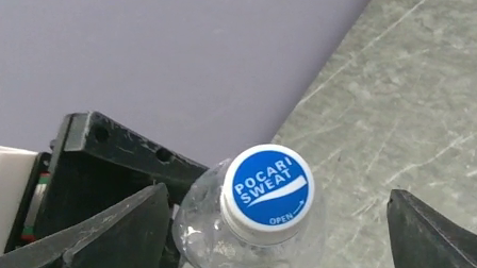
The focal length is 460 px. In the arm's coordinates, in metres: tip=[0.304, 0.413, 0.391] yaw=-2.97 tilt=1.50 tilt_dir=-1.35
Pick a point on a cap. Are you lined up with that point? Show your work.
Cap: at (267, 181)
Where the gripper would land, going straight down: (275, 197)
Offset right in the image: about 0.000 m
Offset up in the image: about 0.004 m
Image right, in the arm's axes = (cos(yaw), sin(yaw)) = (cos(-2.97), sin(-2.97)) = (-0.985, -0.171)
Image up, in the arm's axes = (-sin(yaw), cos(yaw)) = (0.171, -0.985)
Move = offset right * image right + offset up * image up = 0.000 * (-0.985, -0.171) + 0.004 * (0.171, -0.985) = (0.001, -0.004) m
New position = tip + move = (0.304, 0.413) + (0.001, -0.004) = (0.305, 0.409) m
Distance to move = sqrt(0.001^2 + (-0.004)^2) = 0.004 m
Lined up (within 0.02 m)? 0.004 < 0.02, so yes
